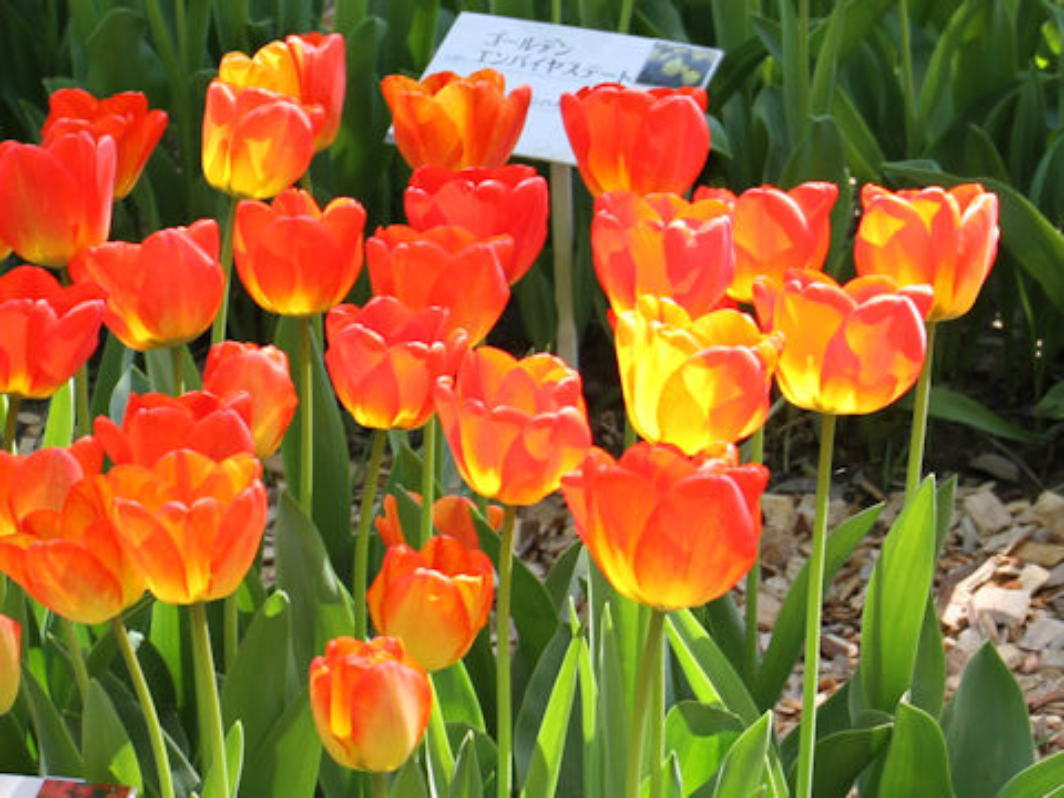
Which has the larger distance to the camera, point [202, 566] or point [987, 165]? Tell me briefly.
=> Point [987, 165] is deeper.
Compared with the green tulip stem seen at [754, 573], is the garden label sign seen at [564, 67] farther from the camera? Answer yes or no.
=> yes
Now determine: point [905, 579] or the orange tulip seen at [668, 522], which is farther from the camera? Tell me briefly.
=> I'd go with point [905, 579].
